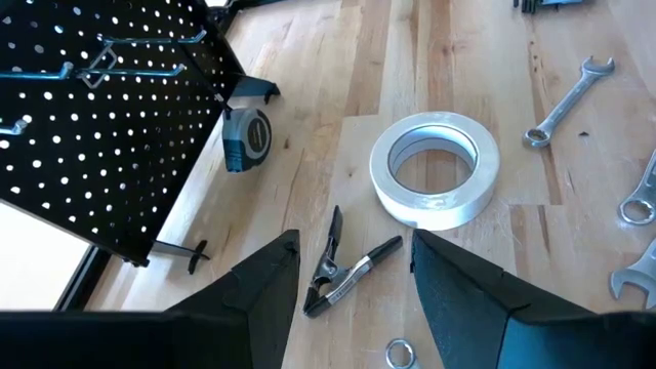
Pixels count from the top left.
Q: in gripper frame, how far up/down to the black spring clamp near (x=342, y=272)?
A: 4.4 inches down
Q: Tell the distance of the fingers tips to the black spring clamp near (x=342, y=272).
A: 7.4 inches
